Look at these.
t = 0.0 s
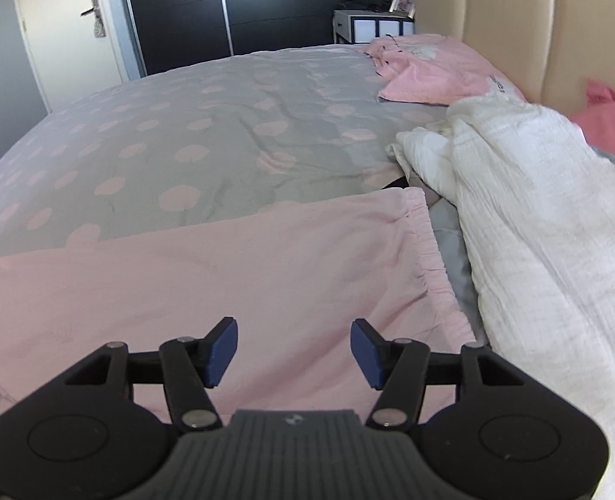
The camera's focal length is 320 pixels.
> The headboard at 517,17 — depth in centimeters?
60.8
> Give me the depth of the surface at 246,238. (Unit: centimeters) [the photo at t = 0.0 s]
41.2
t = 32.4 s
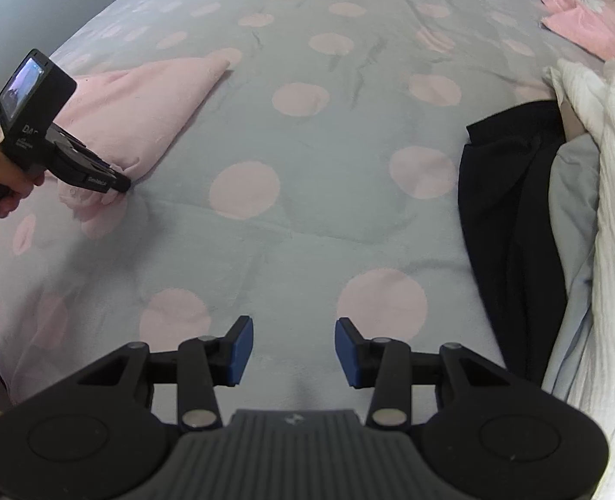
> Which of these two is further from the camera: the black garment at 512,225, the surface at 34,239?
surface at 34,239
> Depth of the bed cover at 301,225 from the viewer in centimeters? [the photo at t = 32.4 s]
30.1
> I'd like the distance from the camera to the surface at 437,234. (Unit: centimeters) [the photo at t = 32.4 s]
28.1
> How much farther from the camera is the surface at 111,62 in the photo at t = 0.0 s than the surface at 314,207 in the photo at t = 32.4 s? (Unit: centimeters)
151.3
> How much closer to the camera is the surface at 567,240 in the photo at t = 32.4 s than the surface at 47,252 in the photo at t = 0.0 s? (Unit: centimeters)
18.4
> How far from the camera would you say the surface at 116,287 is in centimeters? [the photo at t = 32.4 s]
29.5
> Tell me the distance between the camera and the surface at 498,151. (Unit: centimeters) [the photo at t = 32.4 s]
27.5
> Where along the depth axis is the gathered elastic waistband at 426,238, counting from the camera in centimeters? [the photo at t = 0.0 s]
32.4
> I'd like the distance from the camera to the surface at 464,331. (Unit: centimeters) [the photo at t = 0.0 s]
26.2
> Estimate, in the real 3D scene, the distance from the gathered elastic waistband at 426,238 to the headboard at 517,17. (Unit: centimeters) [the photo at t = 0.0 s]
87.4
